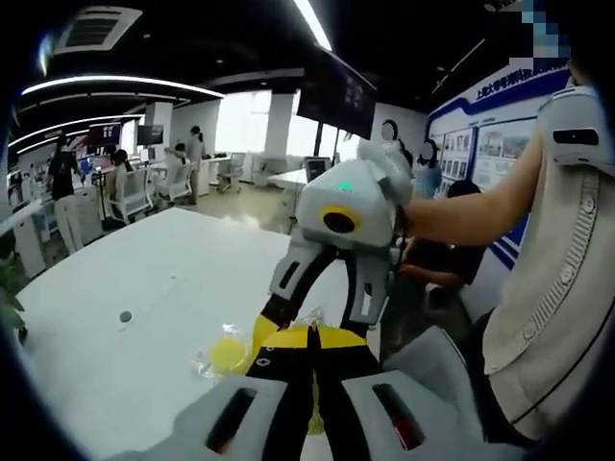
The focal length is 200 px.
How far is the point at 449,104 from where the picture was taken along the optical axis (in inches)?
91.72

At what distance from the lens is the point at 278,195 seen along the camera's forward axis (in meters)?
4.618

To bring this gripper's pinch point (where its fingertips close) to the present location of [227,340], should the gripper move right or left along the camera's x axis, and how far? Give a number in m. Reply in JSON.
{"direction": "left", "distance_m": 0.163}

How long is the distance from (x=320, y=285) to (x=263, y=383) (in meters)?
0.572

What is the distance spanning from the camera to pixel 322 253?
0.569 ft

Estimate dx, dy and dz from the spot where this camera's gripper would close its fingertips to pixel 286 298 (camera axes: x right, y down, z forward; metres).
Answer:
(-0.018, 0.006, 0.039)

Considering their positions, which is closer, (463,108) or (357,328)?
(357,328)

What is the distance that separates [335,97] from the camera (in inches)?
30.47

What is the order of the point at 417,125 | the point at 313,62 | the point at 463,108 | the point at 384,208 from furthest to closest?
the point at 417,125
the point at 463,108
the point at 313,62
the point at 384,208

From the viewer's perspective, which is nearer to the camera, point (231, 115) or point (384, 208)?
point (384, 208)

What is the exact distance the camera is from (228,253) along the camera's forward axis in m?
0.703

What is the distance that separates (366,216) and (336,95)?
0.884m

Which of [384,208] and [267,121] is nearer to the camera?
[384,208]

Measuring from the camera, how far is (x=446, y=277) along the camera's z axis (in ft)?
2.864

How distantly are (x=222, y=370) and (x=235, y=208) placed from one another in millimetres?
3461

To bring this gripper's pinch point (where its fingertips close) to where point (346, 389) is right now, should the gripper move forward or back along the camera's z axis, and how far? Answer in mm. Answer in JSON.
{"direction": "back", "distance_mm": 78}

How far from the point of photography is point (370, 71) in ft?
8.866

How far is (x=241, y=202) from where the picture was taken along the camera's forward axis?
12.638 ft

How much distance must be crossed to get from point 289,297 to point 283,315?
0.016 m

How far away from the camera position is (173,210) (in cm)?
100.4

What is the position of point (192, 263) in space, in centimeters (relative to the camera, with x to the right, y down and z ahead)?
(-40.3, 11.3, 60.2)

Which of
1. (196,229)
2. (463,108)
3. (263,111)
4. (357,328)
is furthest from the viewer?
(263,111)

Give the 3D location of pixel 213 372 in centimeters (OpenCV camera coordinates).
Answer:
(-18.9, 27.4, 28.9)

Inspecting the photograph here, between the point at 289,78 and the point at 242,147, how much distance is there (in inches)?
89.41

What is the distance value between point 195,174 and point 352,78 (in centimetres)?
331.1

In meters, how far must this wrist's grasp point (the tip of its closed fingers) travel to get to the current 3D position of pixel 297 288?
0.043

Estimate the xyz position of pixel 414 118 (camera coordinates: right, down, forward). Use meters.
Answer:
(2.361, -2.560, 3.713)
